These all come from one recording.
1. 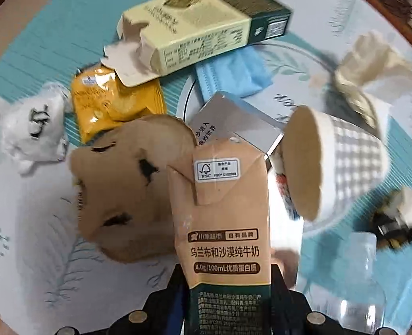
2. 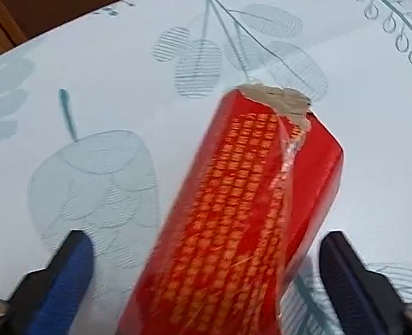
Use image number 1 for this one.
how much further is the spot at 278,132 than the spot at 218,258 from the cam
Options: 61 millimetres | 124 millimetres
61 millimetres
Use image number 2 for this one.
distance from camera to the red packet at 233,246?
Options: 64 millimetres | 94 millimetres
94 millimetres
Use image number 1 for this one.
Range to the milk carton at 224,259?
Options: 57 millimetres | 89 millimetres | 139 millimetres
89 millimetres
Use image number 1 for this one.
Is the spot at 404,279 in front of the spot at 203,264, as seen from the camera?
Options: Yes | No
No
